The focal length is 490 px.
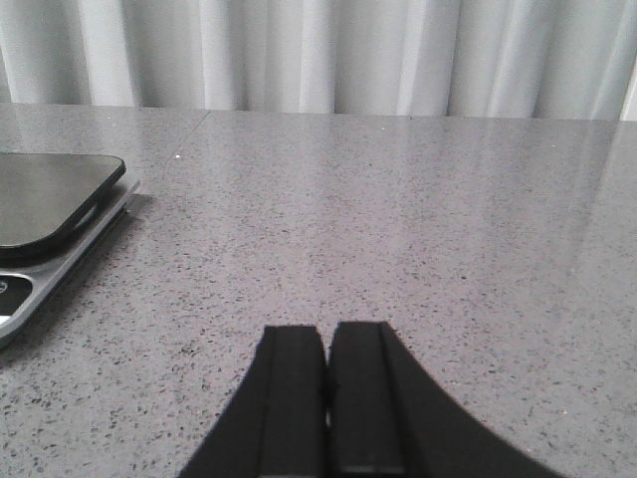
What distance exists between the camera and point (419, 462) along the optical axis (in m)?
0.07

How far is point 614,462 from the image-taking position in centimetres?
19.2

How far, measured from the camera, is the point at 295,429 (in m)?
0.07

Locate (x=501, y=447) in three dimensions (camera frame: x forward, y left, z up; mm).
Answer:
(67, -25, -30)

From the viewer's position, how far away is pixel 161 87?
69.6 centimetres

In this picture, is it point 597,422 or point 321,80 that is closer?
point 597,422

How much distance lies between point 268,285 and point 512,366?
140mm

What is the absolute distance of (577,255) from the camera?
34.0 cm

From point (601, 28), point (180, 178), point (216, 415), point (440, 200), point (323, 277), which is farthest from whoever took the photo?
point (601, 28)

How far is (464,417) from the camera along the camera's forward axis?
7.4 cm

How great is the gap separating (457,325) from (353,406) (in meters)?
0.20

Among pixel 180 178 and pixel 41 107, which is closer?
pixel 180 178

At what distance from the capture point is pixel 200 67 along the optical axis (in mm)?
674

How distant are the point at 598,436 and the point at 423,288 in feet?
0.39

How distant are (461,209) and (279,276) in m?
0.18

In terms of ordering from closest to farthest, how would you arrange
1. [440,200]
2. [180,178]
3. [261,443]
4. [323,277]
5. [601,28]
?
[261,443], [323,277], [440,200], [180,178], [601,28]

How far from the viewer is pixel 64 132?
56.3cm

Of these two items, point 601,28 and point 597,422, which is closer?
point 597,422

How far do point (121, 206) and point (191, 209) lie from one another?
56 mm

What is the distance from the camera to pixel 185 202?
1.309 feet

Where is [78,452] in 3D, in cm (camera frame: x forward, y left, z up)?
(18.9, 9.1, -8.6)

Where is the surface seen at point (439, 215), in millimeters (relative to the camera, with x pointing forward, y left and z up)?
(392, -99, 10)

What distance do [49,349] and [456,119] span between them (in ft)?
1.91
